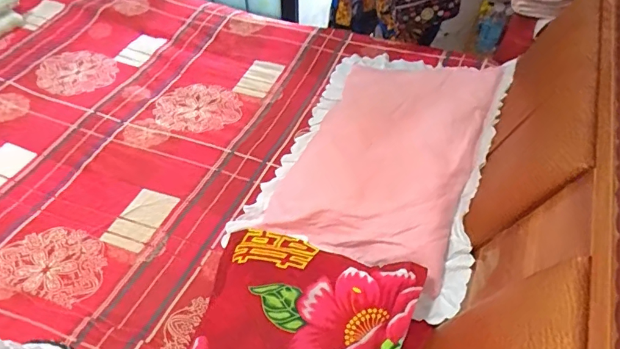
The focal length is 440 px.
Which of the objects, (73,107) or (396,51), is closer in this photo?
(73,107)

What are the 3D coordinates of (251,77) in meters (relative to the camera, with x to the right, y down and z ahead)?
(-0.183, -0.302, 1.377)

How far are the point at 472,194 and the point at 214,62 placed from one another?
89.5 cm

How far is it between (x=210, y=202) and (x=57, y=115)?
524 millimetres

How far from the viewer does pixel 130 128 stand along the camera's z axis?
117.8cm

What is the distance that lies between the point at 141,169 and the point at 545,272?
3.019 ft

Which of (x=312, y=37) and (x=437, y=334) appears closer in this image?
(x=437, y=334)

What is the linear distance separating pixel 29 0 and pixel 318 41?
1.09 m

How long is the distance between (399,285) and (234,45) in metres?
1.02

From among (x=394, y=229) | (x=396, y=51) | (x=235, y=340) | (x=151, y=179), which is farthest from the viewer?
(x=396, y=51)

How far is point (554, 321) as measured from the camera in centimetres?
50.1

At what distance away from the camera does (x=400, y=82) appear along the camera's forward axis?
1195 millimetres

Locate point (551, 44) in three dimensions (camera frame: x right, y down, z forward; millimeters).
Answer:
(547, -294, 1006)

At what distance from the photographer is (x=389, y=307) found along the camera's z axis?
756mm

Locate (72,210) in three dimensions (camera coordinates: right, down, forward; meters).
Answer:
(-0.556, 0.084, 1.042)

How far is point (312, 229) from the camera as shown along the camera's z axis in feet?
3.00

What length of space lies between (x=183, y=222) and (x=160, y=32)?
0.82 meters

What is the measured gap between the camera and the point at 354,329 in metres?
0.73

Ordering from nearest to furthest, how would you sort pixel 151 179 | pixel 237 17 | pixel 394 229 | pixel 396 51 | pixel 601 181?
pixel 601 181, pixel 394 229, pixel 151 179, pixel 396 51, pixel 237 17

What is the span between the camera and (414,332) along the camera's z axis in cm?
79.3

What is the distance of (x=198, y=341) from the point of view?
76.7 cm

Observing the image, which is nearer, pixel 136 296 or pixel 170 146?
pixel 136 296

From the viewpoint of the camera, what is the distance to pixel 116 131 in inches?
46.08
